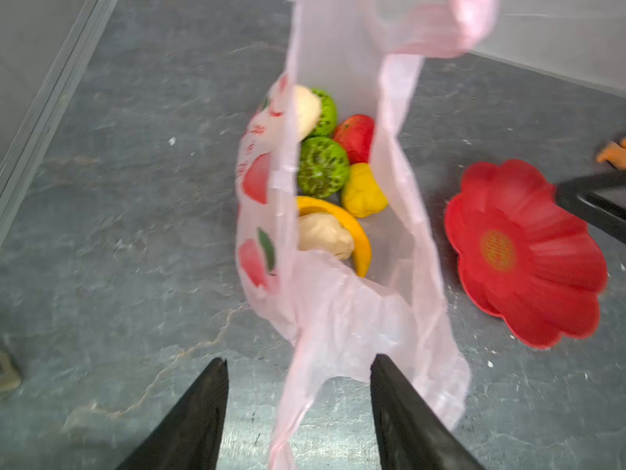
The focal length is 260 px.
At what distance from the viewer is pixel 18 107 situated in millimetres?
346

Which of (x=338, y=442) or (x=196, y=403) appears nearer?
(x=196, y=403)

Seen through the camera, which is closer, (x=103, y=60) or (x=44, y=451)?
(x=44, y=451)

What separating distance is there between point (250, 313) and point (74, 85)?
0.401 metres

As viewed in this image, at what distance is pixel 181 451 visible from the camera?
60 millimetres

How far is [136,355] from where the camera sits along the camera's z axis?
0.294m

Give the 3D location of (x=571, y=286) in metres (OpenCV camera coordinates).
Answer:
(0.371, 0.069, 0.401)

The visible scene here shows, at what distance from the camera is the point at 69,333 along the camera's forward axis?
0.286 metres

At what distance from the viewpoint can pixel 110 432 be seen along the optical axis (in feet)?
0.894

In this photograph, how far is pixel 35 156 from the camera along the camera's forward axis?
0.324m

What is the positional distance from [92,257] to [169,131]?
18.8 centimetres

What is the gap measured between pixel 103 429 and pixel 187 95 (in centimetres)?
41.3

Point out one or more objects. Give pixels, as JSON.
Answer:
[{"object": "plastic bag", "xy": [330, 318]}]

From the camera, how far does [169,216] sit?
339mm

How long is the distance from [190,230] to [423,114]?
0.435 metres

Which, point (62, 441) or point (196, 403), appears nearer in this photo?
point (196, 403)

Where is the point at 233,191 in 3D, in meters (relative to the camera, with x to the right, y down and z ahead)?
(-0.114, -0.059, 0.366)

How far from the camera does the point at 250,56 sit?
433 millimetres
